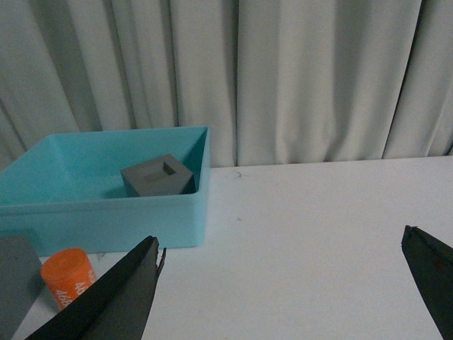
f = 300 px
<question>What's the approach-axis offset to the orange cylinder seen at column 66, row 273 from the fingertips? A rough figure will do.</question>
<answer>0.15 m.</answer>
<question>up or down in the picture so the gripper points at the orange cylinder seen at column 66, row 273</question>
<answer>Down.</answer>
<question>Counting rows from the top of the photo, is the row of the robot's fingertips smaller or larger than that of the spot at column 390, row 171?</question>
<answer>Larger.</answer>
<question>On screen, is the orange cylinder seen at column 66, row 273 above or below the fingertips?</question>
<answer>Below.</answer>
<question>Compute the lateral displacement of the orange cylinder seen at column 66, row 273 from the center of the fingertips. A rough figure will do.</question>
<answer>0.20 m to the left.</answer>
